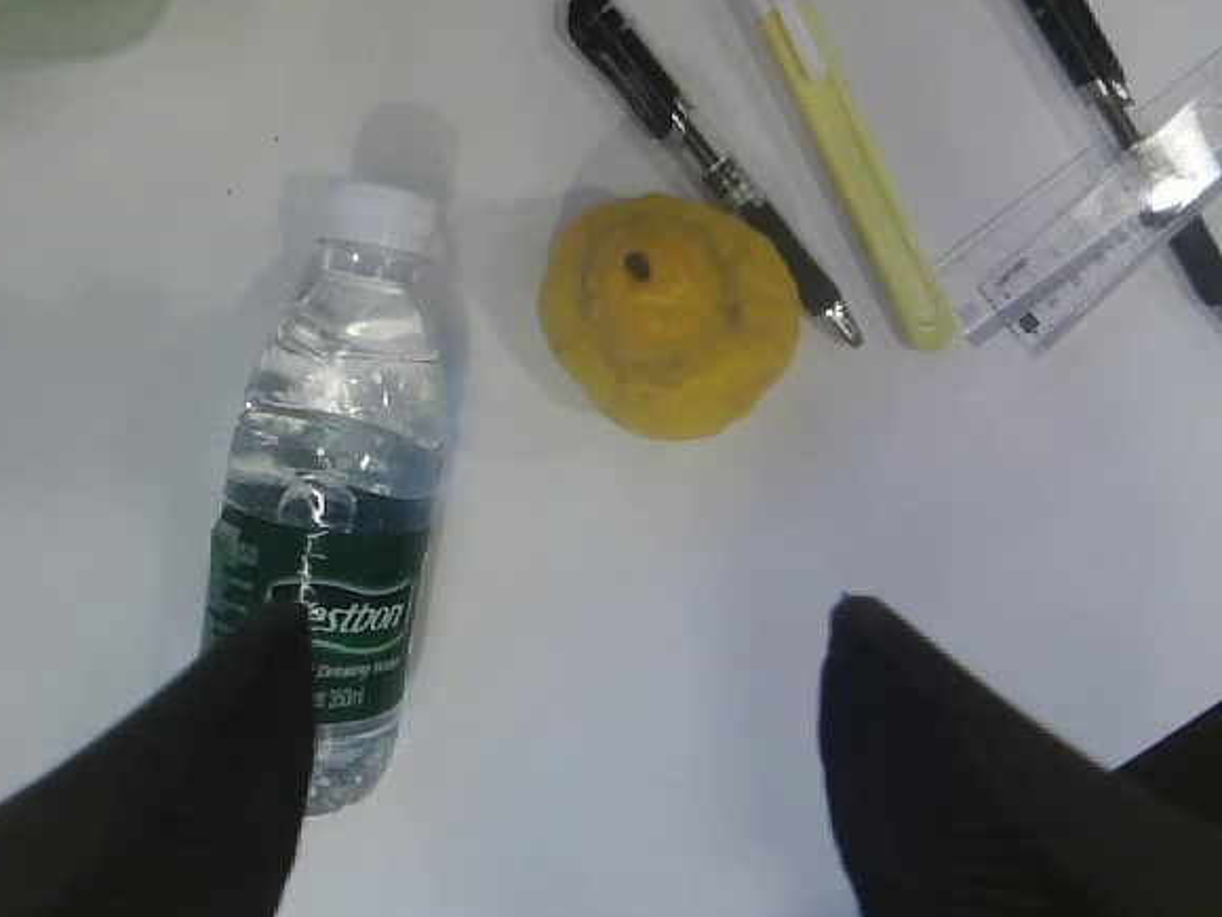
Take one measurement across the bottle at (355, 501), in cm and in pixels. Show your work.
Physical span: about 5.9 cm
Edges: (225, 478), (433, 515)
Span in the image = sqrt((433 - 225)^2 + (515 - 478)^2) = 211 px
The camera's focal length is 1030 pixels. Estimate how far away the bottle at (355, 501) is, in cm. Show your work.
Depth = focal length * physical span / span in the image = 1030 * 5.9 / 211 = 28.8 cm
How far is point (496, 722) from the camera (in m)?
0.342
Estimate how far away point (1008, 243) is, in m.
0.327
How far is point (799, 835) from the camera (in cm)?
34.7
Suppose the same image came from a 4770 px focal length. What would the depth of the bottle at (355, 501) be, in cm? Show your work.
Depth = focal length * physical span / span in the image = 4770 * 5.9 / 211 = 133.4 cm
